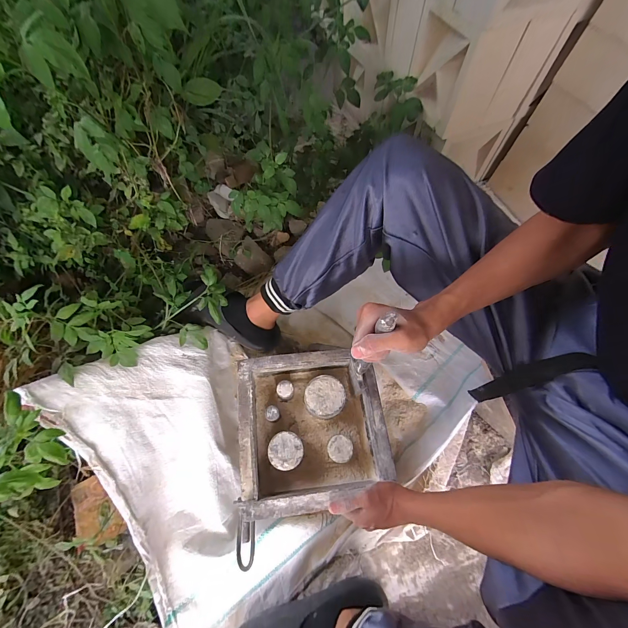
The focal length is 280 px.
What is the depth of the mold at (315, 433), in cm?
50.0
